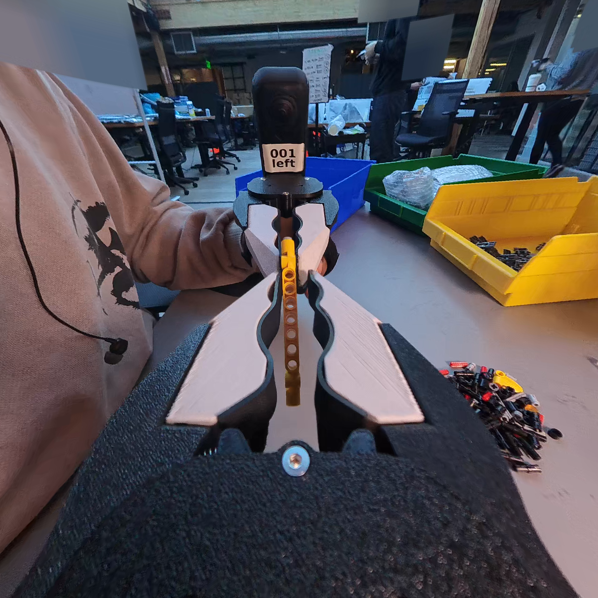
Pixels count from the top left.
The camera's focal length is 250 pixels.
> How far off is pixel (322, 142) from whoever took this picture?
approx. 96.1 inches
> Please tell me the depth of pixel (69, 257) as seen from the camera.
approx. 7.6 inches
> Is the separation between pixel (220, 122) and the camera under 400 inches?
yes
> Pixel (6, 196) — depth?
approx. 6.3 inches
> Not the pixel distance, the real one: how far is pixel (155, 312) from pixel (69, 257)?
approx. 10.5 inches
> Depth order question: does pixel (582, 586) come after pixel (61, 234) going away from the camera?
no
